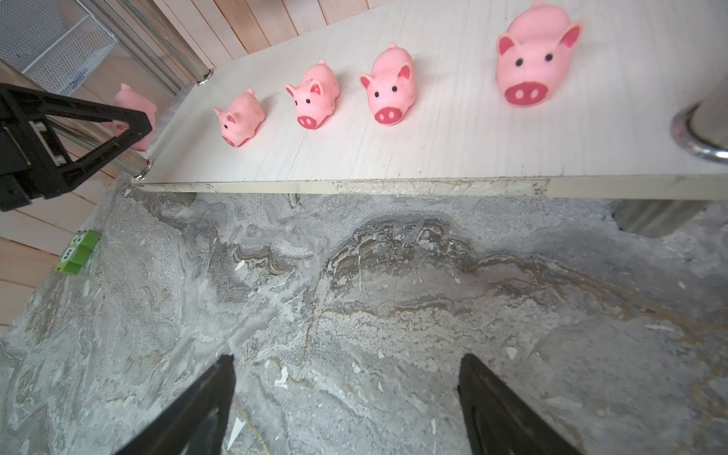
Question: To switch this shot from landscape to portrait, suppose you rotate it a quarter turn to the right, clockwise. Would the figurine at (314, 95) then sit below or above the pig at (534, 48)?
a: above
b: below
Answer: a: above

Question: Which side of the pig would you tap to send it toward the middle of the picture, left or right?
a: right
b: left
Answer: a: right

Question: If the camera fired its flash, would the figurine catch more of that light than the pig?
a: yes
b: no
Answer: b: no

